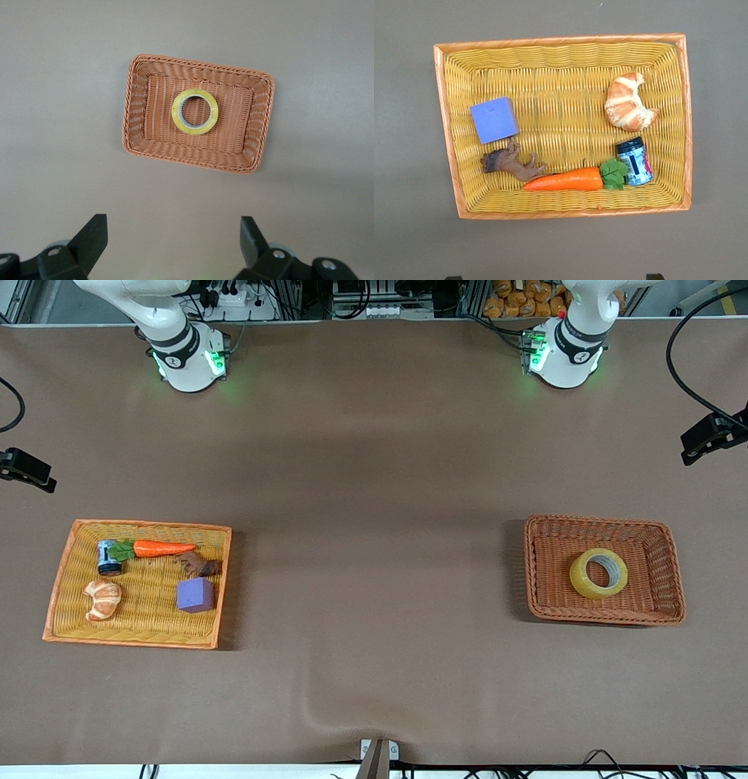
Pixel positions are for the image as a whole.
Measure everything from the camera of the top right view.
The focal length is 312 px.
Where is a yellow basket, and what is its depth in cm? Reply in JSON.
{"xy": [564, 205], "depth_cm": 53.3}
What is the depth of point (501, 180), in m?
0.570
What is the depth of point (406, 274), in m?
0.596
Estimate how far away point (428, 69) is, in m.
0.548
